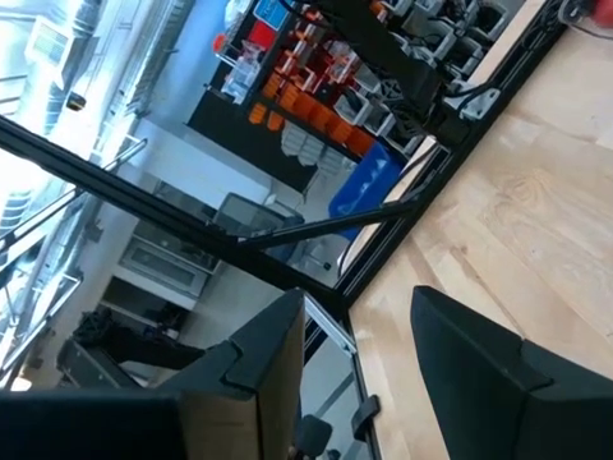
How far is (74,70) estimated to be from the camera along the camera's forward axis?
3785mm

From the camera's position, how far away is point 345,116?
237.3 cm

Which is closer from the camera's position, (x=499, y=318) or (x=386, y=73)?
(x=499, y=318)

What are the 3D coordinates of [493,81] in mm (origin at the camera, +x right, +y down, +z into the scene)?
(297, -236, 646)

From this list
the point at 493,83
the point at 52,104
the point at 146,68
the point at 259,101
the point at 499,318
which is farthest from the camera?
the point at 146,68

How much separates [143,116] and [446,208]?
505.6 centimetres

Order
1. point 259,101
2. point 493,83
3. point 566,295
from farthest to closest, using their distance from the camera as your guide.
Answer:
point 259,101 → point 493,83 → point 566,295

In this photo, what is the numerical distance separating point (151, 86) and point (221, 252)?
4844 millimetres

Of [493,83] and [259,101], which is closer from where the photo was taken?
[493,83]

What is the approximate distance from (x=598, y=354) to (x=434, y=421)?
0.187 metres

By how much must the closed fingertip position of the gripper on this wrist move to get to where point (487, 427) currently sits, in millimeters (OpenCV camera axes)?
(17, 14, -42)

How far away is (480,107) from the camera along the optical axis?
25.06 inches

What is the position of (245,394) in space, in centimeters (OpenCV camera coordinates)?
(-0.8, 2.2, 5.6)

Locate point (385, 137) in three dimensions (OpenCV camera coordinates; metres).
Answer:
(0.445, -0.524, 2.336)

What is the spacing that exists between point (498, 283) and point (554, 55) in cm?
35.2

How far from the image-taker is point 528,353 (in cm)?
6.7

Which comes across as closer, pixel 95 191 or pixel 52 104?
pixel 95 191

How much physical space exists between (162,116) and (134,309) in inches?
95.66

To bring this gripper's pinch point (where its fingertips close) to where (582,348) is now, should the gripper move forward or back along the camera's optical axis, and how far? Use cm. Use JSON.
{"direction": "forward", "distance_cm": 22.7}

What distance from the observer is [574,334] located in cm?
34.9

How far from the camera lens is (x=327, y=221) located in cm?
69.3

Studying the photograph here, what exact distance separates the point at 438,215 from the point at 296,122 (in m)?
2.136

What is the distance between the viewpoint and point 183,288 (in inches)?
207.97

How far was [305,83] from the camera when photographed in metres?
2.387

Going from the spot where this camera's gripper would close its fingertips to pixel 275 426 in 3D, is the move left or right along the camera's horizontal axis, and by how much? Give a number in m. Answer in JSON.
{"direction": "left", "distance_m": 0.019}

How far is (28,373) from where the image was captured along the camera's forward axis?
5205 mm

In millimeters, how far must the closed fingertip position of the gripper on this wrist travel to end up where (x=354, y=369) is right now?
585
